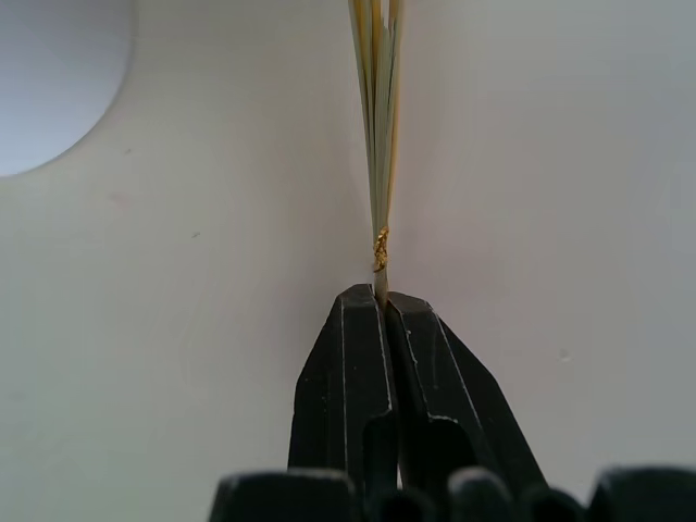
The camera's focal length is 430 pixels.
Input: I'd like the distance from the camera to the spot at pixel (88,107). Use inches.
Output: About 4.7 inches.
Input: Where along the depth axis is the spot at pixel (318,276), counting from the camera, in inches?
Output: Estimated at 4.4 inches.
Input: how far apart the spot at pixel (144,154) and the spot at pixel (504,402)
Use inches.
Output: About 4.4 inches.
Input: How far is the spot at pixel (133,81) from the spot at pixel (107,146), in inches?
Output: 0.8 inches
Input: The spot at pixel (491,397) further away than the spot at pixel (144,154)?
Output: no
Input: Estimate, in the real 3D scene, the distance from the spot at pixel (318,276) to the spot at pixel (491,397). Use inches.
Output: 2.3 inches
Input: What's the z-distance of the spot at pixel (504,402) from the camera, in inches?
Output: Roughly 2.5 inches from the viewpoint.
